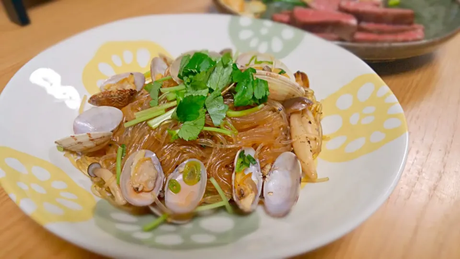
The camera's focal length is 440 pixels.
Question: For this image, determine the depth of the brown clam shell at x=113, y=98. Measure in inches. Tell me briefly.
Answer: I'd say 11.6 inches.

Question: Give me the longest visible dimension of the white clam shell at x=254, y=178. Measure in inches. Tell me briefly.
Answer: Somewhere around 1.5 inches.

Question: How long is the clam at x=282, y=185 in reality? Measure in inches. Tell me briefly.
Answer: 1.5 inches or so.

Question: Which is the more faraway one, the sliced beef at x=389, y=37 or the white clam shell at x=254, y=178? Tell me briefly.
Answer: The sliced beef is deeper.

